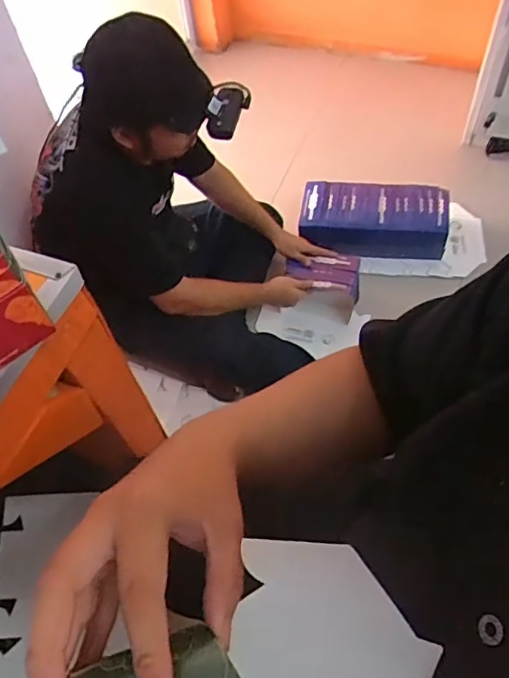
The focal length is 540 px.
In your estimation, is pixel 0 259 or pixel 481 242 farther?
pixel 481 242

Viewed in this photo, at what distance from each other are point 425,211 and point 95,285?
854 millimetres

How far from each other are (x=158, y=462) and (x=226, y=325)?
1.02m

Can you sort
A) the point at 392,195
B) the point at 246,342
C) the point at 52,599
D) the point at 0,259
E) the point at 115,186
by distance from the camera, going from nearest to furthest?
the point at 52,599
the point at 0,259
the point at 115,186
the point at 246,342
the point at 392,195

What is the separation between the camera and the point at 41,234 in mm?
1214

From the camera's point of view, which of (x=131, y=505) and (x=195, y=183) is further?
(x=195, y=183)

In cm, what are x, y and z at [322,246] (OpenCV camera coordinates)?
(17.9, -24.6, 144.5)

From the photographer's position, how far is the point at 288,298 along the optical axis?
1336 mm

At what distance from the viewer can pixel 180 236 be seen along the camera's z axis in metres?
1.29

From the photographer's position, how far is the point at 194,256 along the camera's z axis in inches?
52.41

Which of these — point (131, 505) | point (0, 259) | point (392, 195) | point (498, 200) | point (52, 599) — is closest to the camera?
point (52, 599)

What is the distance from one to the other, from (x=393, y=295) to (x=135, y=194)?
71.8 centimetres

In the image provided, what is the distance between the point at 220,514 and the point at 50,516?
2.684 ft

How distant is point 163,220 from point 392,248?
619mm

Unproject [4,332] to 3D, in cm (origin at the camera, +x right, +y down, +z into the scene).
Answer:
(-17.2, -0.4, 37.5)

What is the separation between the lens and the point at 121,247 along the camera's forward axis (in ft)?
4.08

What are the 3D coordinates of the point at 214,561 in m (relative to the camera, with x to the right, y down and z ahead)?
(-0.018, 0.103, 0.252)

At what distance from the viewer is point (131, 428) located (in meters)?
0.66

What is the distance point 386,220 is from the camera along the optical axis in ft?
4.69

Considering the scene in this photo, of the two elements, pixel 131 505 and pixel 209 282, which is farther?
pixel 209 282

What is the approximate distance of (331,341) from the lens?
1.39m

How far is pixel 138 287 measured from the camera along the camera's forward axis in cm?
127.8

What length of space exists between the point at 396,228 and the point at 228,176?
1.503 feet
